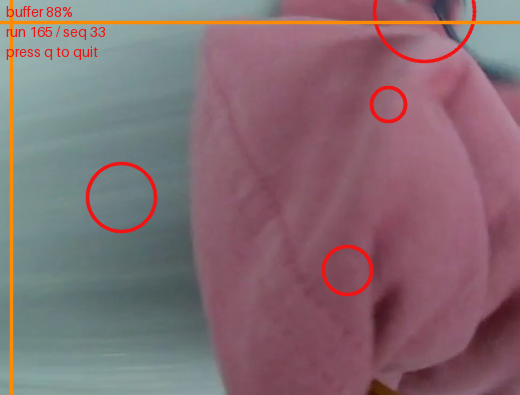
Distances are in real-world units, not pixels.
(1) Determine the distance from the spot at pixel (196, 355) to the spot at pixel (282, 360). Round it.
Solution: Straight line: 0.22 metres.
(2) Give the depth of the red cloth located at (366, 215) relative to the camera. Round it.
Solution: Around 0.07 metres.
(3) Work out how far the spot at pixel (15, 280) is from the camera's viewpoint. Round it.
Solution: The camera is 0.27 metres from the spot at pixel (15, 280).
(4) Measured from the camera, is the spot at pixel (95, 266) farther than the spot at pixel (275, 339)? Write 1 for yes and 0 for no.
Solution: 1
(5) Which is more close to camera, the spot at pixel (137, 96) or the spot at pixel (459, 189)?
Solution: The spot at pixel (459, 189) is closer to the camera.
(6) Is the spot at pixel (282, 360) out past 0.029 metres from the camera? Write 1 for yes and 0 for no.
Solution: 1
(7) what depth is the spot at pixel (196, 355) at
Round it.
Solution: The depth is 0.26 metres.
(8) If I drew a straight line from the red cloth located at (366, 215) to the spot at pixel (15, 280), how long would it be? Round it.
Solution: Somewhere around 0.28 metres.
